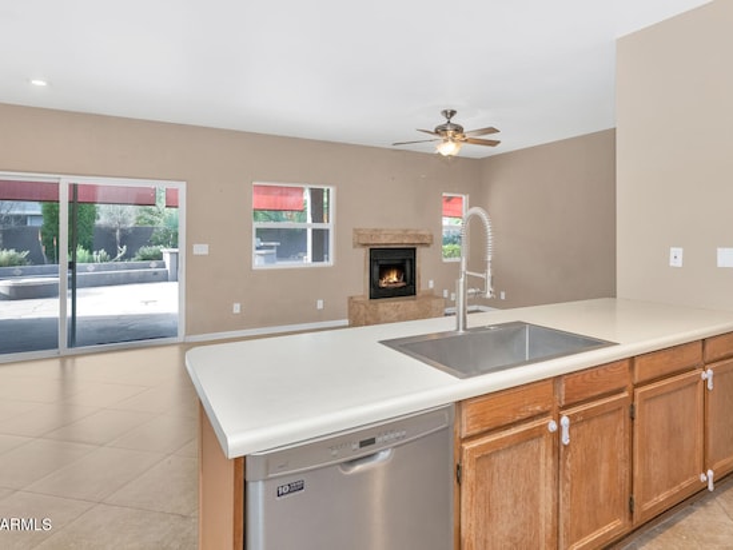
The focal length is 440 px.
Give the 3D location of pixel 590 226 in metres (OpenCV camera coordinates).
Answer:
(3.00, -0.65, 5.72)

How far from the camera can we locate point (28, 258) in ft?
15.4

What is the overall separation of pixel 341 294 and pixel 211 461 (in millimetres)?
5064

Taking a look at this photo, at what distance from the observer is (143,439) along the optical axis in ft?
9.34

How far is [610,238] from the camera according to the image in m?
5.46

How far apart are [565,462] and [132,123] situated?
5.40 meters

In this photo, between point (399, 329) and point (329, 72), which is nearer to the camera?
point (399, 329)

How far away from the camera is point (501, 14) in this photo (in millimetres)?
2681

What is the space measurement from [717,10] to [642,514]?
266 cm

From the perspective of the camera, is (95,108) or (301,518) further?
(95,108)

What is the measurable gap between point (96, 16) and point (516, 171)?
18.7ft

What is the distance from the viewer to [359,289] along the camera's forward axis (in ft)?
21.1

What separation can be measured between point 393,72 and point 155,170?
3094 mm

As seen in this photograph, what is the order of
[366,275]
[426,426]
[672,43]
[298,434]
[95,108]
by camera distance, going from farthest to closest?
[366,275], [95,108], [672,43], [426,426], [298,434]

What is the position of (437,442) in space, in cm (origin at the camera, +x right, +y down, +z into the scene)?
(19, 45, 118)

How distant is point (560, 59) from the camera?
332 centimetres

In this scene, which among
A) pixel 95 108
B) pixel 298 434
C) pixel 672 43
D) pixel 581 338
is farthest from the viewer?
pixel 95 108

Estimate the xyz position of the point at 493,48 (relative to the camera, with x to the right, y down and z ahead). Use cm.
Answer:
(93, -166, 316)

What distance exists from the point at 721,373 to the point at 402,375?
1743 mm

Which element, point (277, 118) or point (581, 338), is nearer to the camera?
point (581, 338)

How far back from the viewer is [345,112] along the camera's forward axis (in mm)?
4815

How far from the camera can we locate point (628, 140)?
2802 millimetres

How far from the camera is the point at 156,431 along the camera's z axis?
2.96 m
